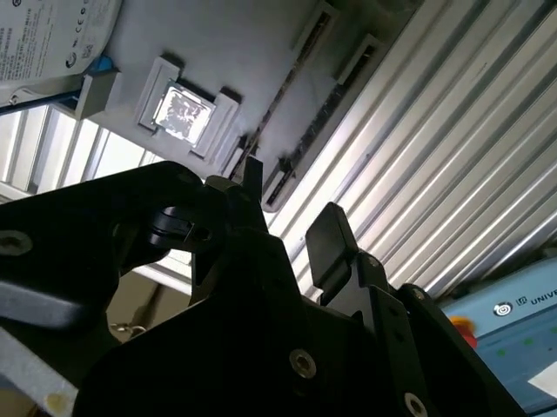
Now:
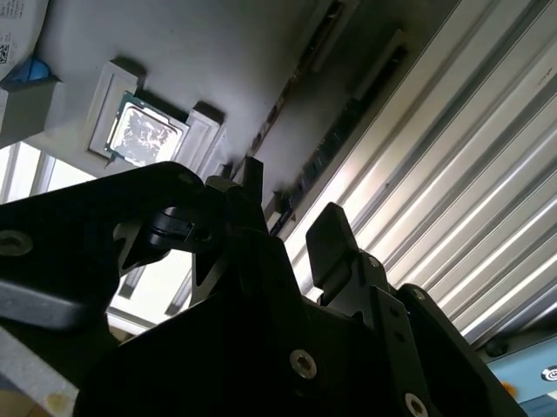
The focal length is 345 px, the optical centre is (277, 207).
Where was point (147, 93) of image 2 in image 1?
[184, 80]
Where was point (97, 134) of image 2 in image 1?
[146, 111]
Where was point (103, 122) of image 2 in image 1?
[151, 102]
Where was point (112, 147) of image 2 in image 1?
[157, 121]
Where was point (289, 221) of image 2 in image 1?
[290, 178]
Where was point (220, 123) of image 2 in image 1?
[239, 103]
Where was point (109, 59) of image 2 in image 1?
[159, 55]
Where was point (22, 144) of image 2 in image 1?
[85, 121]
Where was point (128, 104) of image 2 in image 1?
[171, 88]
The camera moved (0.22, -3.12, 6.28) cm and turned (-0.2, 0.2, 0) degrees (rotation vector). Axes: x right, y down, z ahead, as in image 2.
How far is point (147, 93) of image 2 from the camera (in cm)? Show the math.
Same point in image 1: (184, 80)
Lens distortion: small
With the camera's turn undone = (184, 80) rotated by (0.2, -0.2, 0) degrees = (183, 79)
Disparity in x = 183 - 147 = 36 px
Pixels from centre = 183 - 277 = -94 px
Depth = (focal length · move right - pixels from centre · move ahead) / disparity = (345 · 0.22 - (-94) · 6.28) / 36 = (75.9 - (-590.32)) / 36 = 666.22 / 36 = 18.5 cm
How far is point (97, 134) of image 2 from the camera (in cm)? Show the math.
Same point in image 1: (146, 111)
Lens distortion: small
With the camera's turn undone = (146, 111) rotated by (0.2, -0.2, 0) degrees = (144, 110)
Disparity in x = 144 - 97 = 47 px
Pixels from centre = 144 - 277 = -133 px
Depth = (focal length · move right - pixels from centre · move ahead) / disparity = (345 · 0.22 - (-133) · 6.28) / 47 = (75.9 - (-835.24)) / 47 = 911.14 / 47 = 19.4 cm
